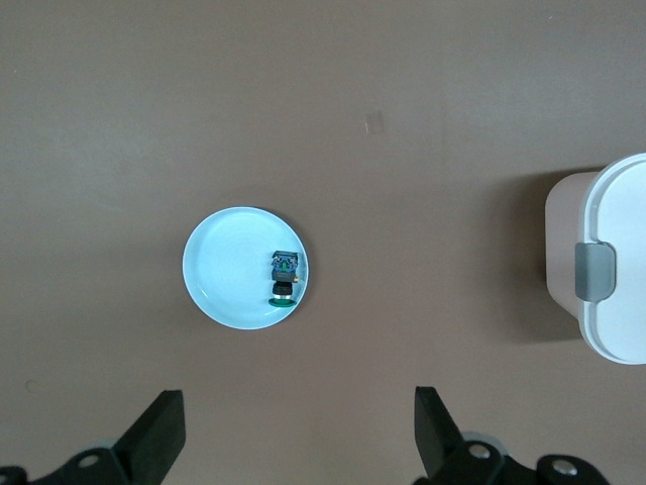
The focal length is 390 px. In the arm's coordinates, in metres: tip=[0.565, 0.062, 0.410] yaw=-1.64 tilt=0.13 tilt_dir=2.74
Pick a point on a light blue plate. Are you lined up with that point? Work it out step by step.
Light blue plate: at (229, 250)
Where the gripper would land: (330, 231)
Error right in the picture: about -0.150 m
Error up in the picture: about -0.025 m
Picture right, in the arm's axes = (cos(yaw), sin(yaw)) = (cos(-1.64), sin(-1.64)) = (-0.069, -0.998)
Picture up, in the arm's axes = (-sin(yaw), cos(yaw)) = (0.998, -0.069)
Move = error right * picture right + error up * picture up = -0.150 * (-0.069, -0.998) + (-0.025) * (0.998, -0.069) = (-0.015, 0.151) m
Target = tip + move = (0.565, 0.062) + (-0.015, 0.151) = (0.550, 0.213) m
Distance to move = sqrt((-0.015)^2 + 0.151^2) = 0.152 m
Lined up (within 0.02 m)? 0.152 >= 0.02, so no
